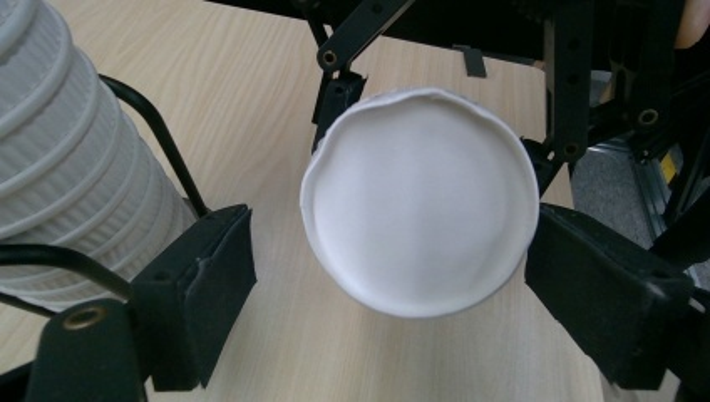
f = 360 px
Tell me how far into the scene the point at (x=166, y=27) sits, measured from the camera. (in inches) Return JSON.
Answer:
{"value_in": 14.6}
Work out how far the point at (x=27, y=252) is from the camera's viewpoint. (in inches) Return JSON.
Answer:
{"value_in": 4.4}
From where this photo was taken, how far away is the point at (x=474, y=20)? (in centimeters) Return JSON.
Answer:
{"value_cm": 115.6}
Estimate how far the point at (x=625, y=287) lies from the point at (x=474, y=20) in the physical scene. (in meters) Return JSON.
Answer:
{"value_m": 1.283}
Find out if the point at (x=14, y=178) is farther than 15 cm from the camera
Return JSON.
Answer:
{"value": false}
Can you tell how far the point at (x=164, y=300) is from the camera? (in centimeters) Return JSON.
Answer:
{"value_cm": 6.4}
